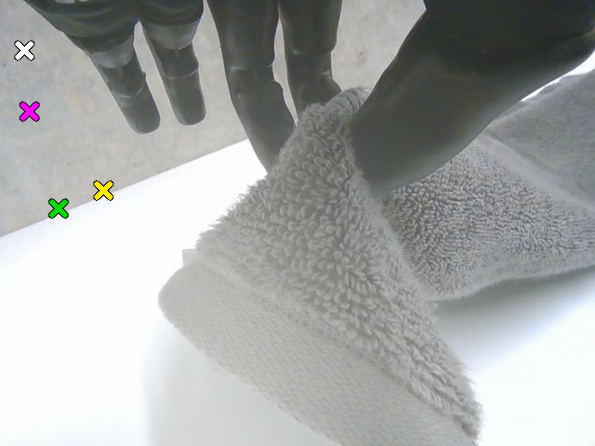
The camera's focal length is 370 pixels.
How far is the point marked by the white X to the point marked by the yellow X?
0.22 m

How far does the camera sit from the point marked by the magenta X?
0.53 m

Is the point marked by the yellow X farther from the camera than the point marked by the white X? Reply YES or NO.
YES

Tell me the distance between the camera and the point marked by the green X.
0.60 m

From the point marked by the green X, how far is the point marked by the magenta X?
0.15 m

